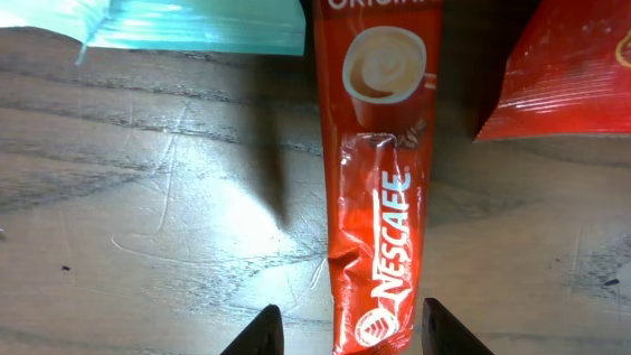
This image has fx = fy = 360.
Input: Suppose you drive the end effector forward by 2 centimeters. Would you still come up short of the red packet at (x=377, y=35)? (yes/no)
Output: no
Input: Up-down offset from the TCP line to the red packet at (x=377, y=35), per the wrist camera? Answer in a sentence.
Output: Seen from the wrist camera, the red packet at (x=377, y=35) sits off the gripper axis vertically, at 7.1 centimeters up.
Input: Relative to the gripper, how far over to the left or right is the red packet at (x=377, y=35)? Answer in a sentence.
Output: For the fingers to line up with the red packet at (x=377, y=35), the hand should shift 0.7 centimeters to the right.
